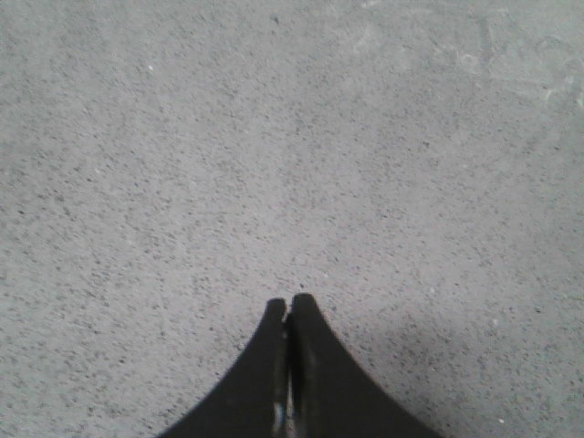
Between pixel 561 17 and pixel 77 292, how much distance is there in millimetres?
576

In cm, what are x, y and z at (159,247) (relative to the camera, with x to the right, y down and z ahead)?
(-9.2, 2.8, 32.0)

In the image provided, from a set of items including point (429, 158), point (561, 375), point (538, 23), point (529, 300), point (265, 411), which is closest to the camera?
point (265, 411)

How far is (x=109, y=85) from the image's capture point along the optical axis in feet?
1.29

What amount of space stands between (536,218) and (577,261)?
0.04 meters

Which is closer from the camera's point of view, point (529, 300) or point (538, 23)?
point (529, 300)

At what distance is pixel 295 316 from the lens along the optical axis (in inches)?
3.98

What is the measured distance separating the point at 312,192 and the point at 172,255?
0.386ft

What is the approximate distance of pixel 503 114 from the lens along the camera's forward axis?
1.406 feet

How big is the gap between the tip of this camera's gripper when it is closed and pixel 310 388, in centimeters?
4.1

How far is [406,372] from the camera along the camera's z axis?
29.4 centimetres

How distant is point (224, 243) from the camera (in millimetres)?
327

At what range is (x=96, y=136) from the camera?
1.195ft

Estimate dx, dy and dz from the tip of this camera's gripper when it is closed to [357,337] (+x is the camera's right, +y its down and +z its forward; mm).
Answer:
(43, 54, 186)

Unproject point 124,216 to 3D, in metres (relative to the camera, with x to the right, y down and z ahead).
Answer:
(-0.120, 0.006, 0.330)

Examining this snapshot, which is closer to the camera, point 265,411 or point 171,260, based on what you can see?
point 265,411

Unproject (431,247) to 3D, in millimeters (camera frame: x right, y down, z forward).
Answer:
(109, 30, 345)

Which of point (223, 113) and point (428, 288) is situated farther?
point (223, 113)

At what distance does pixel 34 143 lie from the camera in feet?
1.16

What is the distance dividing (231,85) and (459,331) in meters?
0.28

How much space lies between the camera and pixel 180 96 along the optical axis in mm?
397

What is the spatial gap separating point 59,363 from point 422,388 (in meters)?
0.23

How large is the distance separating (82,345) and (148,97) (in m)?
0.21

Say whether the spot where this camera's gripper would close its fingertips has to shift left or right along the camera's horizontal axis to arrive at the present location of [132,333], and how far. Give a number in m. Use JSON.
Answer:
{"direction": "left", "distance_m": 0.102}

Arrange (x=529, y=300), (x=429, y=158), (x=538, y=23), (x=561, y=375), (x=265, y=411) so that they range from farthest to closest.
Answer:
1. (x=538, y=23)
2. (x=429, y=158)
3. (x=529, y=300)
4. (x=561, y=375)
5. (x=265, y=411)

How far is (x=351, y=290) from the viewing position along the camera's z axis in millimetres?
319

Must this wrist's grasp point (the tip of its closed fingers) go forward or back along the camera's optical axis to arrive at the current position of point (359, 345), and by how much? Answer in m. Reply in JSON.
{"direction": "forward", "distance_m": 0.183}
